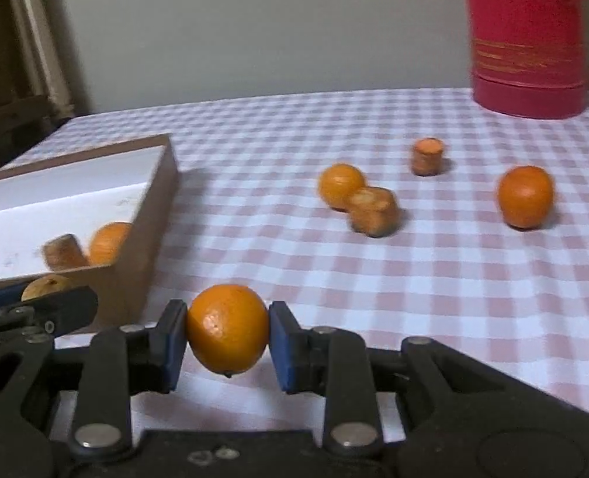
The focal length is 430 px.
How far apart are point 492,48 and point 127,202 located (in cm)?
41.1

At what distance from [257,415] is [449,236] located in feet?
0.536

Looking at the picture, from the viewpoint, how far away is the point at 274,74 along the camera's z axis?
0.628 m

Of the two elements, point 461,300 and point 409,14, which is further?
point 409,14

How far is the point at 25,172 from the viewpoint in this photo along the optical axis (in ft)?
1.243

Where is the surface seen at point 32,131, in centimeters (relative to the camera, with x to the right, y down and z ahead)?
(-48.0, -19.7, 68.3)

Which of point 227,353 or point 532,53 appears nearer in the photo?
point 227,353

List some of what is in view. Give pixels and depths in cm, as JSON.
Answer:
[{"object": "pink-and-white checked cloth", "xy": [472, 309], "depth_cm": 21.1}]

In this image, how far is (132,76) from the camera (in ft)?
2.296

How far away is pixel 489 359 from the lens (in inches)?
7.14

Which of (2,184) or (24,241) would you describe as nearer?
(24,241)

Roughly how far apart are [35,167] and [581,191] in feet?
1.618

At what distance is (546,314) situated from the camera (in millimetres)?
195

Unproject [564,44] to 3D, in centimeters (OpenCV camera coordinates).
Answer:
(29.5, -19.4, 36.3)

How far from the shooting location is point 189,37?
0.630m

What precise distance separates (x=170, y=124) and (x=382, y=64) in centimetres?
31.1

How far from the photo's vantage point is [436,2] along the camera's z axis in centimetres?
50.0

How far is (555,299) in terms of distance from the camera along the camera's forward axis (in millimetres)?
202
